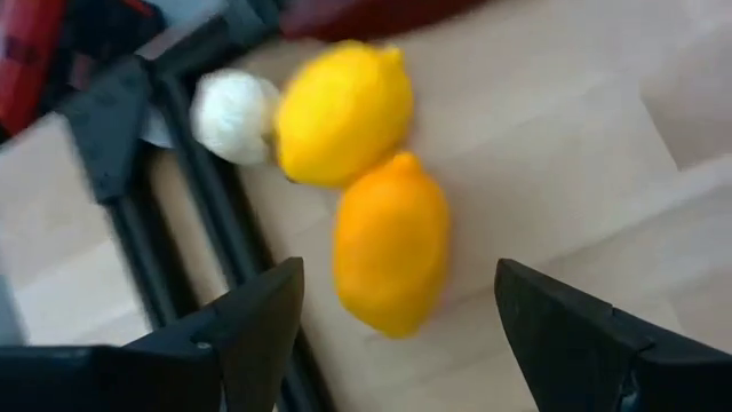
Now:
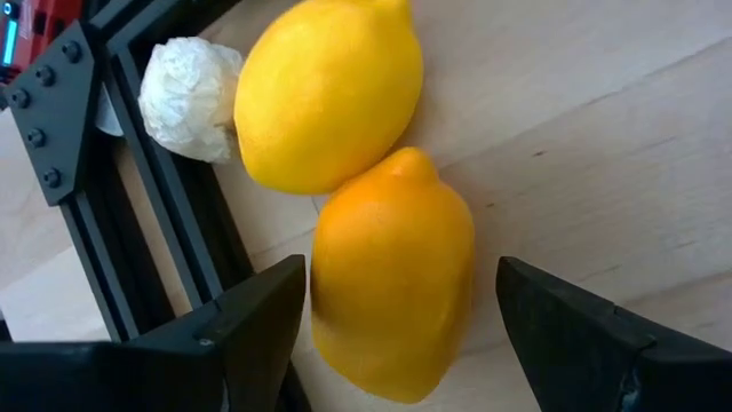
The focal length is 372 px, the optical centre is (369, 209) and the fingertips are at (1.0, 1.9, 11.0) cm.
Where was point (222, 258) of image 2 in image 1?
[250, 243]
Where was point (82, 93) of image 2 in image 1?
[132, 111]
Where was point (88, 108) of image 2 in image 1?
[136, 123]
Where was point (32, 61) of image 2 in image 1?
[85, 85]
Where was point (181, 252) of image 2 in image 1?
[218, 239]
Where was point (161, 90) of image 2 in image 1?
[221, 110]
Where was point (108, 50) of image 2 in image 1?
[158, 78]
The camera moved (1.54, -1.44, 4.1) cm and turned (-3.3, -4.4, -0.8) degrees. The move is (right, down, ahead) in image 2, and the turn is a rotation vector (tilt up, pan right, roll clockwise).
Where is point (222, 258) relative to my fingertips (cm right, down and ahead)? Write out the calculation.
Same point in image 1: (250, 243)
Lens distortion: small
Corrected for the turn = (250, 243) rotated by (3.3, 4.4, 0.8) degrees = (281, 220)
Shift in x = 281 - 222 = 59 px
Pixels from centre = 281 - 369 = -88 px
Depth = (focal length * move right - pixels from centre * move ahead) / shift = (372 * 1.54 - (-88) * 4.1) / 59 = (572.88 - (-360.8)) / 59 = 933.68 / 59 = 15.8 cm
Right of the camera = (x - centre x) * depth / focal length = (222 - 369) * 15.8 / 372 = -6.2 cm
Down from the camera = (y - centre y) * depth / focal length = (258 - 209) * 15.8 / 372 = 2.1 cm
Offset = (right, down, depth) - fingertips = (-6.2, 2.1, 15.8) - (1.0, 1.9, 11.0) = (-7.2, 0.2, 4.8) cm
Is that point where the fingertips would close? no
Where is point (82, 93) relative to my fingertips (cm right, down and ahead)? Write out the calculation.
Same point in image 1: (132, 111)
Lens distortion: small
Corrected for the turn = (132, 111) rotated by (3.3, 4.4, 0.8) degrees = (168, 90)
Shift in x = 168 - 82 = 86 px
Pixels from centre = 168 - 369 = -201 px
Depth = (focal length * move right - pixels from centre * move ahead) / shift = (372 * 1.54 - (-201) * 4.1) / 86 = (572.88 - (-824.1)) / 86 = 1396.98 / 86 = 16.2 cm
Right of the camera: about -12.7 cm
Down from the camera: about -5.2 cm
Offset = (right, down, depth) - fingertips = (-12.7, -5.2, 16.2) - (1.0, 1.9, 11.0) = (-13.7, -7.1, 5.2) cm
Is that point where the fingertips would close? no
